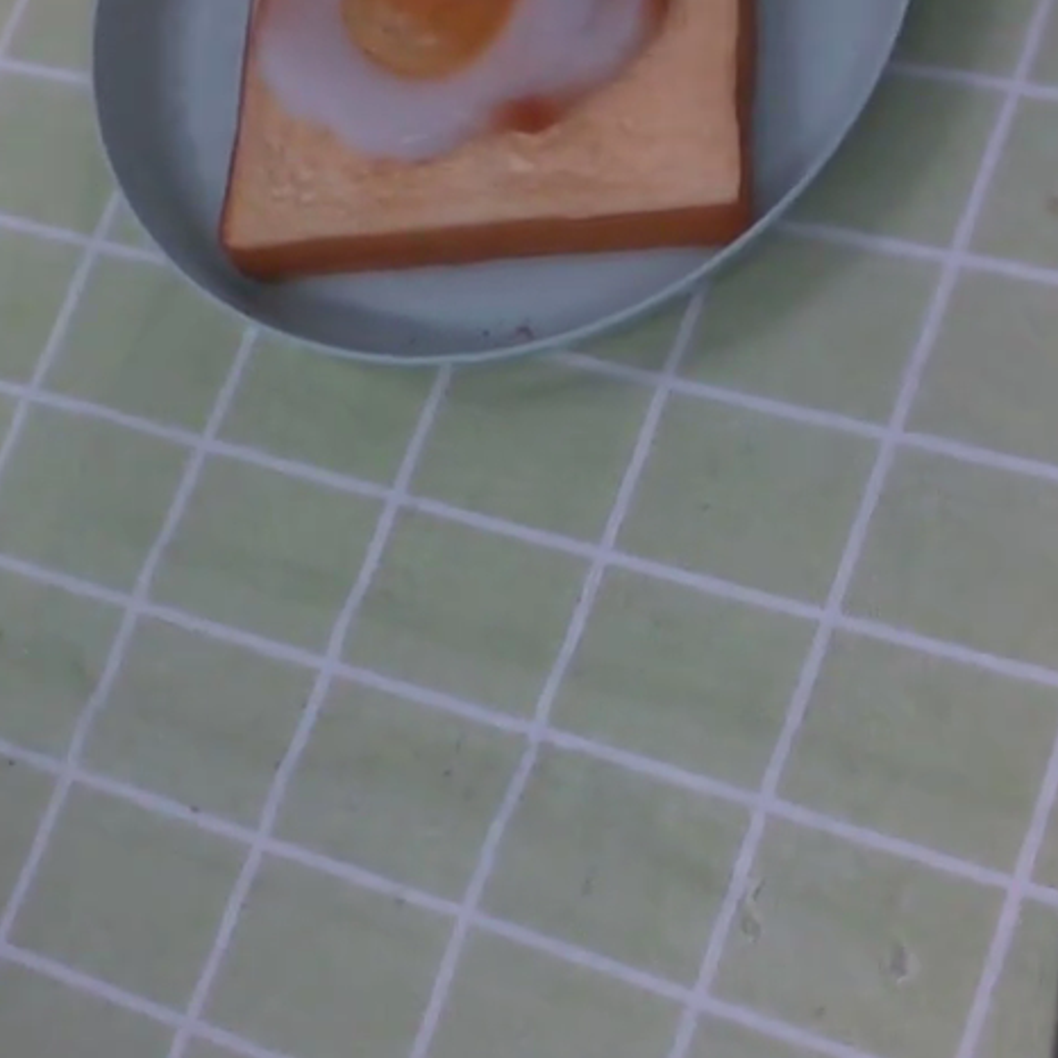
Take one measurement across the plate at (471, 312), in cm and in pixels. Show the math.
Physical size: about 18.1 cm
Edges: (96, 38), (895, 38)
Apparent size = 895 - 96 = 799 px
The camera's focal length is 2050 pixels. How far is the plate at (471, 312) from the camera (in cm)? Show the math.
Depth = focal length * physical size / apparent size = 2050 * 18.1 / 799 = 46.4 cm
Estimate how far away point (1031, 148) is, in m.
0.418
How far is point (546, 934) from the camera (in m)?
0.399
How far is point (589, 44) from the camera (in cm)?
43.3
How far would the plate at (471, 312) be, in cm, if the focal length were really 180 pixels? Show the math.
Depth = focal length * physical size / apparent size = 180 * 18.1 / 799 = 4.1 cm
